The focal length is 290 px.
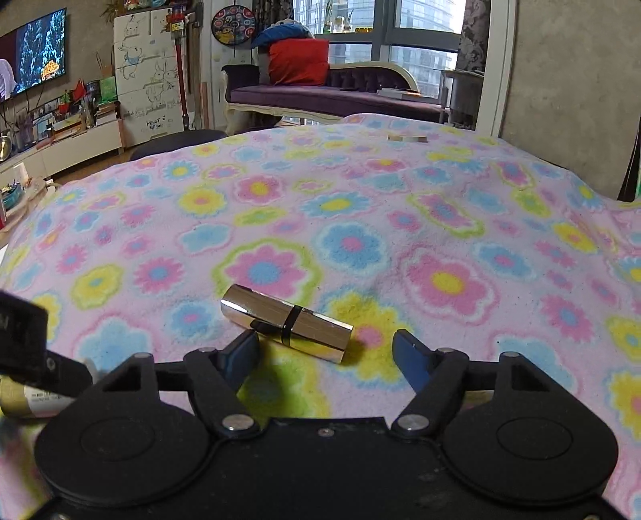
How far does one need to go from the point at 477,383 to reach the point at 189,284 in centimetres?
17.9

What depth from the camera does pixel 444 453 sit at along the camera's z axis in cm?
4.6

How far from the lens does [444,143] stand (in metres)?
0.483

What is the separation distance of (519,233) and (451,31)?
1766 millimetres

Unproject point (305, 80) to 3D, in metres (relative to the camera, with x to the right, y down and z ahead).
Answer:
(-0.153, -1.238, 1.747)

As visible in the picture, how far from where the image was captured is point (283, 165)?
424mm

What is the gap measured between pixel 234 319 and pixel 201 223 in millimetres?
140

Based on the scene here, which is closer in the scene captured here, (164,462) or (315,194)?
(164,462)

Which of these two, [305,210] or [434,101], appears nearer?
[305,210]

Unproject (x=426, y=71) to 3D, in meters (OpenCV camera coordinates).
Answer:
(0.600, -1.180, 1.482)

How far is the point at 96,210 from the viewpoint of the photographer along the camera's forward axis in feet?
0.870

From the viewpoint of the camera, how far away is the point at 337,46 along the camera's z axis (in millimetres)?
1792

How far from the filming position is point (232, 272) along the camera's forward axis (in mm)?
198

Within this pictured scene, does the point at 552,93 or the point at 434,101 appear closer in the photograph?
the point at 552,93

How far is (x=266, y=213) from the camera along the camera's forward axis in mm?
271

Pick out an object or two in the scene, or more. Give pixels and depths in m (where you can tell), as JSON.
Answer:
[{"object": "black band", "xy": [287, 322]}, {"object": "sofa", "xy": [321, 92], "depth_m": 1.357}]

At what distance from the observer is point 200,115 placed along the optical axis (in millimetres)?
2040

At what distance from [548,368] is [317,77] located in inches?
82.67
